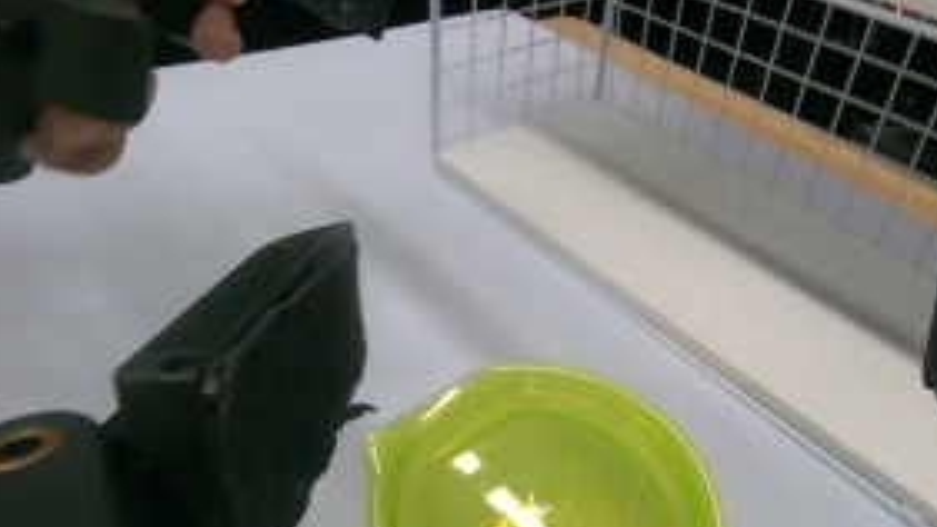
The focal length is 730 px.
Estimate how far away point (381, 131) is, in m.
0.52
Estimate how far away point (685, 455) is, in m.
0.23
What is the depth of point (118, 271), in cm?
36.9
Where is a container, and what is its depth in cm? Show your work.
Location: (541, 498)
Edge pixels: (368, 498), (715, 498)
Span in pixels = 715 − 368 = 347 px
Physical span ≈ 10.4 cm
Depth = focal length × physical span ÷ span in pixels = 730 × 10.4 ÷ 347 = 21.9 cm
